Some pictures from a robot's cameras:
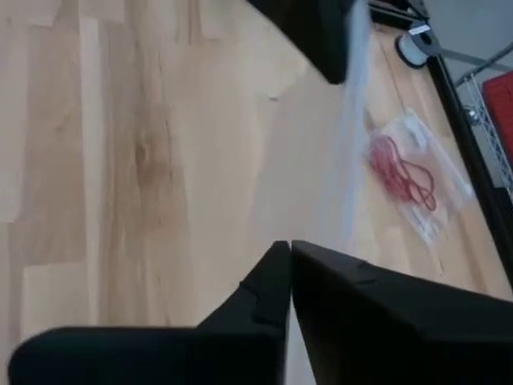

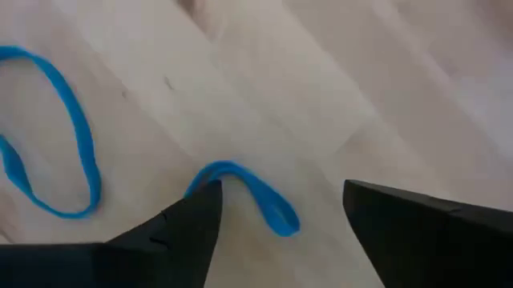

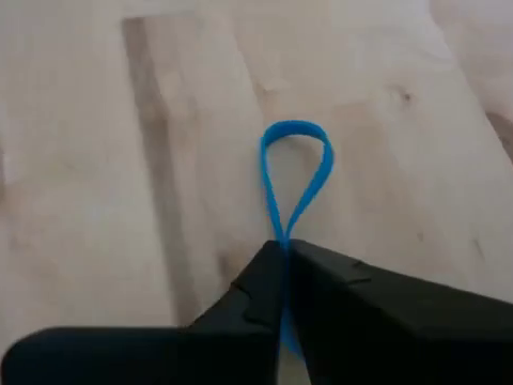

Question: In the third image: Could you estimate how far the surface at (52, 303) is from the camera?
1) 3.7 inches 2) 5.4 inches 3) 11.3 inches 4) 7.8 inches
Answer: 1)

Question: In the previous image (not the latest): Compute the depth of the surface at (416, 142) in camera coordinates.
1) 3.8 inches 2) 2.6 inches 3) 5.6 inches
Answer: 3)

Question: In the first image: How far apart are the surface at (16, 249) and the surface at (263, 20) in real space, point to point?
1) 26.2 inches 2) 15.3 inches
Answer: 2)

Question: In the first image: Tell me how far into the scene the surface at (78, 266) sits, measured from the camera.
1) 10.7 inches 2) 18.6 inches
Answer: 1)

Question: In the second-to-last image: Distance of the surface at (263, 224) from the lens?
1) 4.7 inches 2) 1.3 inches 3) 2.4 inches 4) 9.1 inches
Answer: 1)

